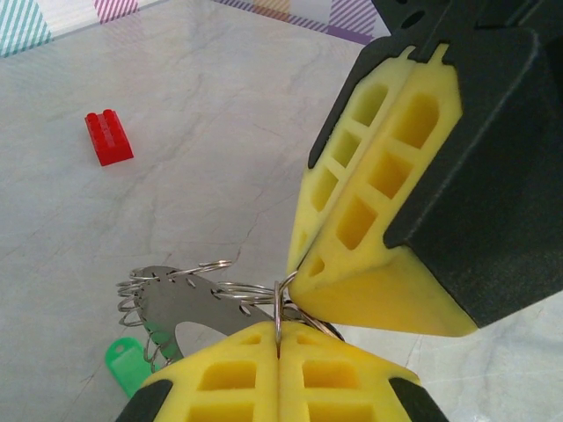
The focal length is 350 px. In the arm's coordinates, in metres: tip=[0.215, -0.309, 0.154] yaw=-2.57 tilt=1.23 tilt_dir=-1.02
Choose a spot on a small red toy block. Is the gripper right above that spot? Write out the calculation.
Small red toy block: pixel (110, 141)
Going straight down, the gripper lands at: (279, 342)
Offset right in the image ≈ -0.159 m
Offset up in the image ≈ 0.247 m
Image right, in the arm's axes = (cos(yaw), sin(yaw)) = (cos(-2.57), sin(-2.57)) = (-0.841, -0.541)
Image up, in the arm's axes = (-sin(yaw), cos(yaw)) = (0.541, -0.841)
Move = offset right · image right + offset up · image up = -0.159 · (-0.841, -0.541) + 0.247 · (0.541, -0.841) = (0.267, -0.122) m
New position = tip + move = (0.215, -0.309) + (0.267, -0.122) = (0.482, -0.431) m
Length of the move = √(0.267² + (-0.122)²) = 0.294 m
Lined up (within 0.02 m)? 0.294 ≥ 0.02, so no
